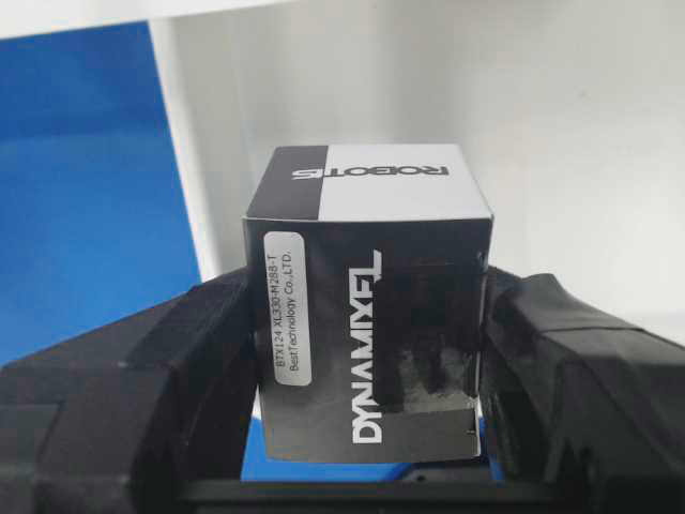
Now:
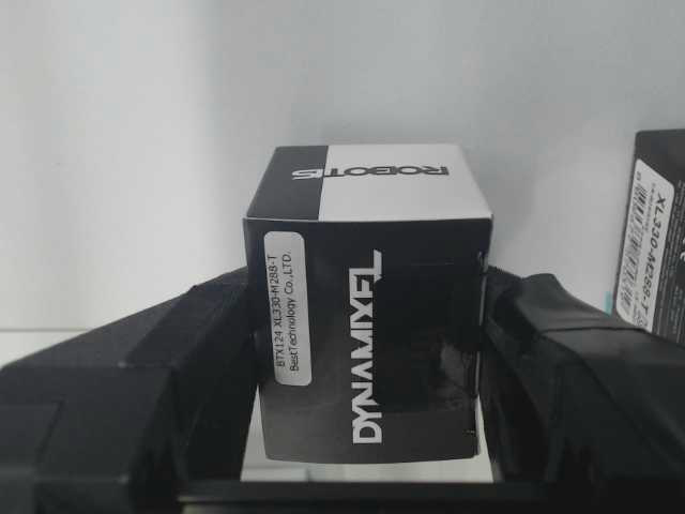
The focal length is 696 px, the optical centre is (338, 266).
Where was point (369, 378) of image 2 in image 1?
moved
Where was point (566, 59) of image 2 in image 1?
out of view
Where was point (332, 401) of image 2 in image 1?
moved
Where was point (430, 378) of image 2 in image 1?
moved
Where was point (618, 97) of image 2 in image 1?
out of view
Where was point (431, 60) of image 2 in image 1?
out of view
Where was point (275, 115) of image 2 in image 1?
out of view
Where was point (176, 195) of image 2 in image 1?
out of view
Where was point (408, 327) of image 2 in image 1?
moved
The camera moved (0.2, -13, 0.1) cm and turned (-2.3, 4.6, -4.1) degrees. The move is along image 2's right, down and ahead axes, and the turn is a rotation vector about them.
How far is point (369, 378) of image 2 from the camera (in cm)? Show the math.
Match in image 1: it moved, so can't triangulate
Depth by eye ≈ 14.3 cm
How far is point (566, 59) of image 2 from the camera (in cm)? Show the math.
Match in image 1: out of view, so can't triangulate
Depth by eye ≈ 17.7 cm
